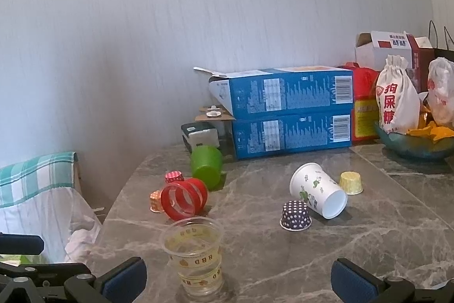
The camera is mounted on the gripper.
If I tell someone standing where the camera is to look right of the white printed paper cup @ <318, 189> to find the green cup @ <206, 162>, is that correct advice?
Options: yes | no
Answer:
no
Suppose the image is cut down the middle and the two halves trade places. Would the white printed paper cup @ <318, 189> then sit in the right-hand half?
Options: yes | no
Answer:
no
